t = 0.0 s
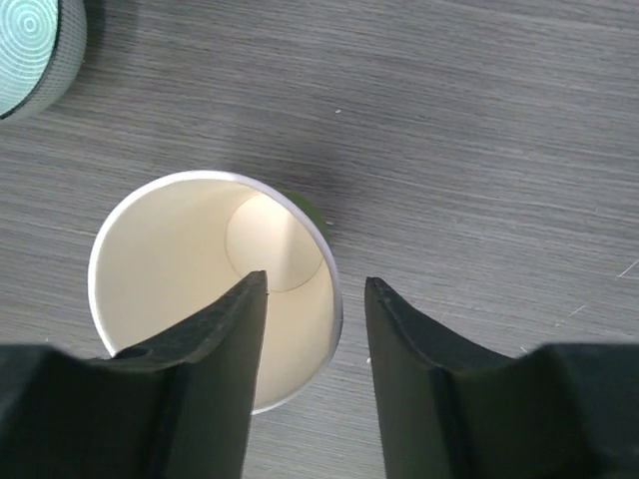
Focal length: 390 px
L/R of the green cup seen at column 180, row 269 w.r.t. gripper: left
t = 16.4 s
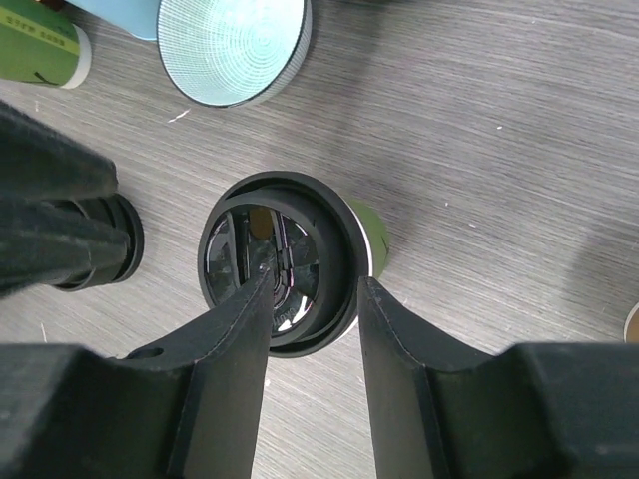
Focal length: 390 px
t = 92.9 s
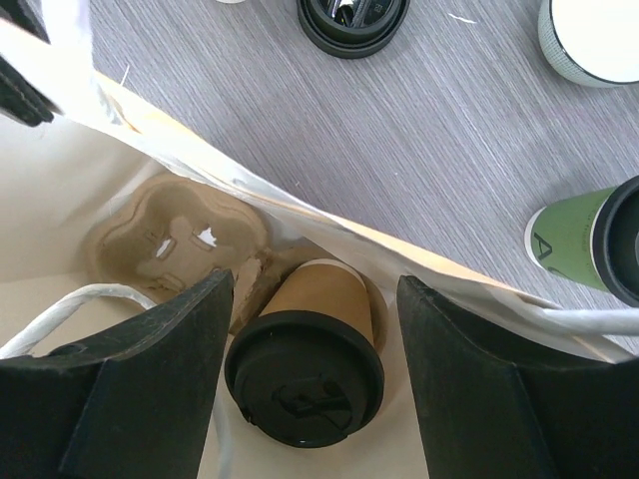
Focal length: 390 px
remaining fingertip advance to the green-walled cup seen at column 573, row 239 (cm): 8.8
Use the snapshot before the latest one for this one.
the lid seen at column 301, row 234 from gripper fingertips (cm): 2.9
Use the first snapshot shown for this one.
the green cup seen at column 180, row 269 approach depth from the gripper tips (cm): 2.1
